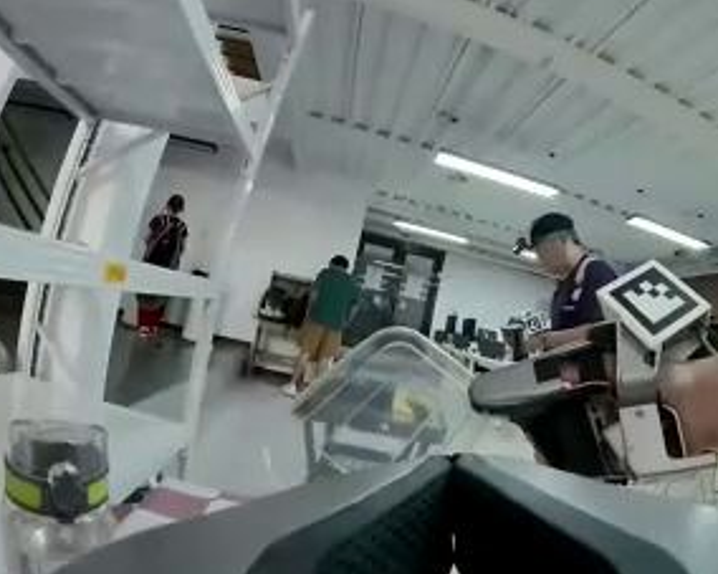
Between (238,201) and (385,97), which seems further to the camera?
(385,97)

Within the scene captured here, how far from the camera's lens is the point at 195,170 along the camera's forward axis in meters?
4.624

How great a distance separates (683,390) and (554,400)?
0.095 meters

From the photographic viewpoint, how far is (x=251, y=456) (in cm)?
230.8

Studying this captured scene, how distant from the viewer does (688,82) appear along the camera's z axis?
5.525 feet

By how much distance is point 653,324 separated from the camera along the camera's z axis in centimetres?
21.3

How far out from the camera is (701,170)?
8.087ft

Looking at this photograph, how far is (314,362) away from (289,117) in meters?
2.373

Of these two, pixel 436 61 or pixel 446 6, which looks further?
pixel 436 61

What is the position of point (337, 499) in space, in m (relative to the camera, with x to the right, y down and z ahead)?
(-0.006, 0.046, 0.078)

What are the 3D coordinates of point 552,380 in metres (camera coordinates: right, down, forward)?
(0.136, 0.070, 0.247)

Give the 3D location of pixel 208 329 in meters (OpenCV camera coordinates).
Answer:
(-0.440, 0.124, 1.122)

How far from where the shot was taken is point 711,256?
11.584 feet

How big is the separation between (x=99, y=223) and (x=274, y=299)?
10.865 ft

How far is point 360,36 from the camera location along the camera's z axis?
8.053ft

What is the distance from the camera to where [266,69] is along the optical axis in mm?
2779

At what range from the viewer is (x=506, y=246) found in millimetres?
4526

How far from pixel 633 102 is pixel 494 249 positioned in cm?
268.5

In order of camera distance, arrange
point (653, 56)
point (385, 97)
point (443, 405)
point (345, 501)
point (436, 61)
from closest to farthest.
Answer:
point (345, 501)
point (443, 405)
point (653, 56)
point (436, 61)
point (385, 97)

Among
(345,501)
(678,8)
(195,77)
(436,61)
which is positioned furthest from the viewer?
(436,61)

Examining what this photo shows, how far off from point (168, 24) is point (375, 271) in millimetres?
4028

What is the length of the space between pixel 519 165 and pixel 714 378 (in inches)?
154.65

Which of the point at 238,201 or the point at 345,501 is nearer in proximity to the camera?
the point at 345,501
